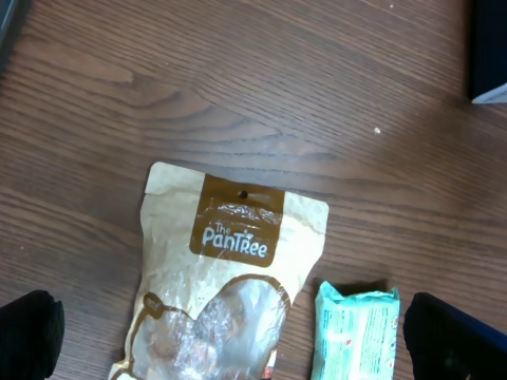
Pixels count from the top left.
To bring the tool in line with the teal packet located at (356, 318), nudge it right.
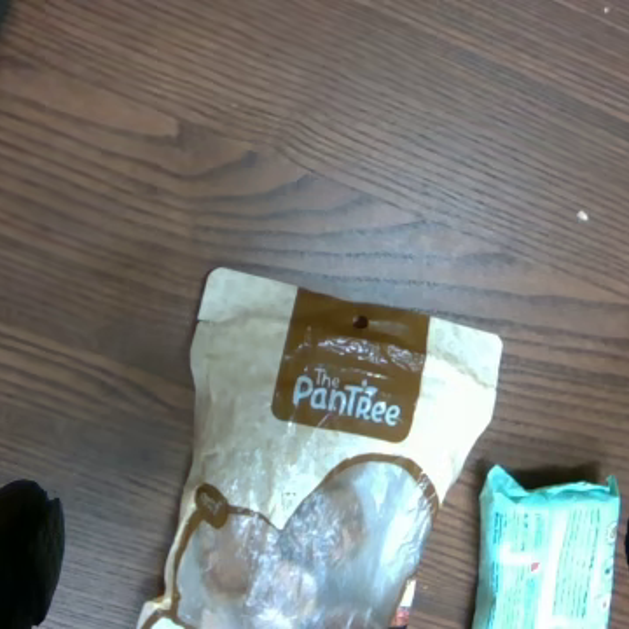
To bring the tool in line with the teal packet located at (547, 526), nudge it right.
